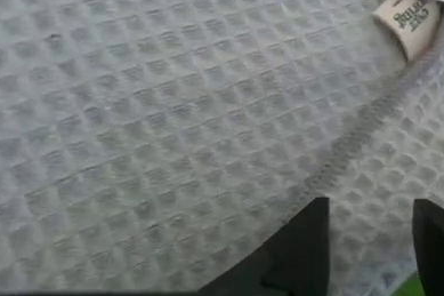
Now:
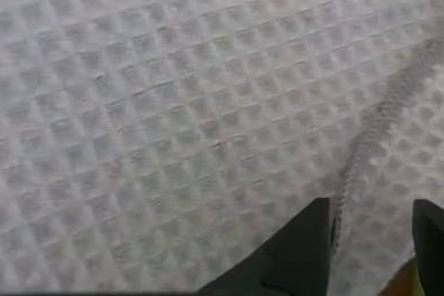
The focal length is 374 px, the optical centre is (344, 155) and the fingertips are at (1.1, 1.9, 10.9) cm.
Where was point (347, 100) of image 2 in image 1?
[293, 167]
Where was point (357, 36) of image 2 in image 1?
[299, 102]
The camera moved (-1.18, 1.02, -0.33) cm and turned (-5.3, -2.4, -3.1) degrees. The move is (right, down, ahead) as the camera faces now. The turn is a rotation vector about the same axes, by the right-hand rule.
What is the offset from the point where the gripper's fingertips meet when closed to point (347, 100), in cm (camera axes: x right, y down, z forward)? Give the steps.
In image 1: (293, 167)
Lens distortion: small
Without the rotation = (293, 167) rotated by (5.3, 2.4, 3.1) degrees = (309, 130)
Disparity in x = 309 - 347 = -38 px
Pixels from centre = 309 - 344 = -35 px
Depth = (focal length * move right - pixels from centre * move ahead) / disparity = (374 * (-1.18) - (-35) * (-0.33)) / (-38) = (-441.32 - 11.55) / (-38) = -452.87 / (-38) = 11.9 cm
Right of the camera = (x - centre x) * depth / focal length = (347 - 344) * 11.9 / 374 = 0.1 cm
Down from the camera = (y - centre y) * depth / focal length = (100 - 155) * 11.9 / 374 = -1.8 cm
Offset = (right, down, depth) - fingertips = (0.1, -1.8, 11.9) - (1.1, 1.9, 10.9) = (-1.0, -3.7, 1.0) cm
Between the fingers? no
